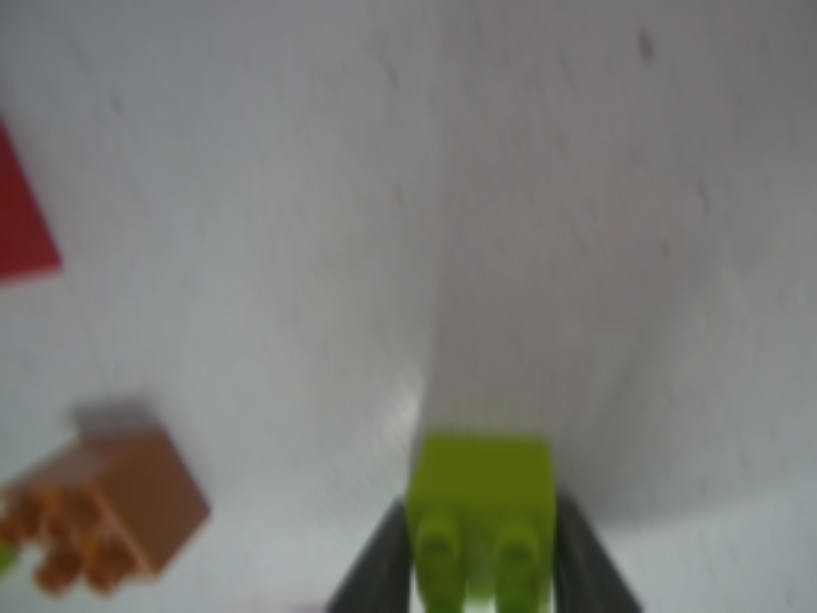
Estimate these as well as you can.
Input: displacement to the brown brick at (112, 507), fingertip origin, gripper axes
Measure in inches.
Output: 3.4 in to the left, 0.4 in up, 0.3 in back
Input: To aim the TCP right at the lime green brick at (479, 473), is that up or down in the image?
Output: up
